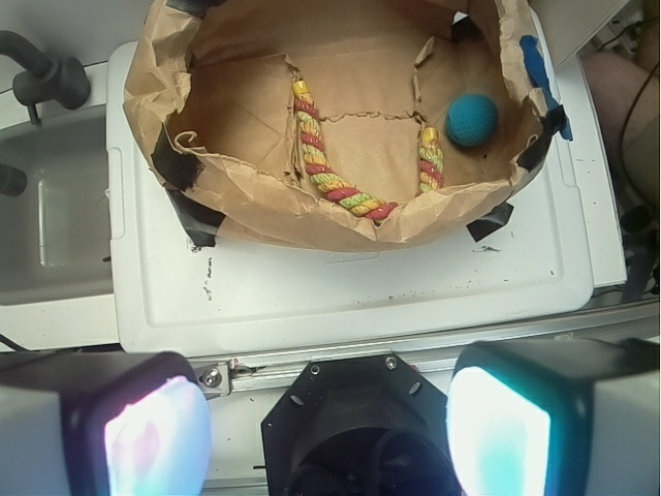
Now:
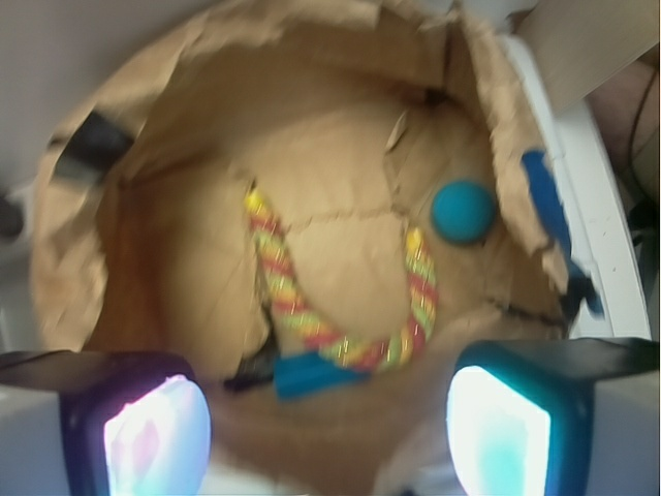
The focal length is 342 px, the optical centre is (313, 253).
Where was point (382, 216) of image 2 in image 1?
[404, 119]
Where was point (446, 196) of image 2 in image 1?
[459, 104]
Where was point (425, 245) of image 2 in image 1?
[437, 140]
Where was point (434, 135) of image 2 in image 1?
[454, 65]
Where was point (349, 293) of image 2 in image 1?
[368, 178]
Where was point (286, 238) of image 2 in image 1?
[322, 124]
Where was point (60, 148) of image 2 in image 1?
out of view
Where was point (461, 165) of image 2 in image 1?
[474, 90]
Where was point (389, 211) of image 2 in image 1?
[411, 117]
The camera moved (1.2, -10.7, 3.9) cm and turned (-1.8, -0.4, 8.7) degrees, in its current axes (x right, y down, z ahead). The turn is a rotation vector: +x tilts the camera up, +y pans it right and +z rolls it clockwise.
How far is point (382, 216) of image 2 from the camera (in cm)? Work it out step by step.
Match in image 1: (404, 119)
Lens distortion: small
Without the rotation = (404, 119) rotated by (1.8, 0.4, -8.7) degrees = (385, 94)
Parallax in y = 94 - 216 = -122 px
Pixels from centre = 94 - 253 = -159 px
Depth = (focal length · move down - pixels from centre · move ahead) / parallax = (342 · (-10.7) - (-159) · 3.9) / (-122) = (-3659.4 - (-620.1)) / (-122) = -3039.3 / (-122) = 24.9 cm
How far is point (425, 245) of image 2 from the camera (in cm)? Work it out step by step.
Match in image 1: (437, 140)
Lens distortion: small
Without the rotation = (437, 140) rotated by (1.8, 0.4, -8.7) degrees = (422, 110)
Parallax in y = 110 - 245 = -135 px
Pixels from centre = 110 - 253 = -143 px
Depth = (focal length · move down - pixels from centre · move ahead) / parallax = (342 · (-10.7) - (-143) · 3.9) / (-135) = (-3659.4 - (-557.7)) / (-135) = -3101.7 / (-135) = 23.0 cm
